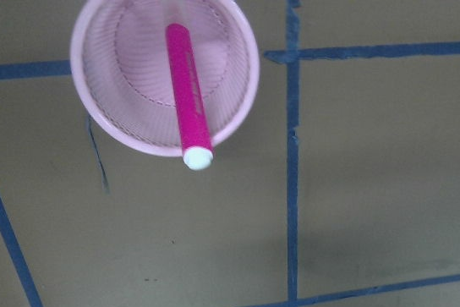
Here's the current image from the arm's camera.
Estimate the white end cap @ (197, 156)'s real width, not how big it looks in the image.

My estimate is 0.6 in.

What distance separates the white end cap @ (197, 156) from the camera?

The white end cap @ (197, 156) sits about 7.7 in away.

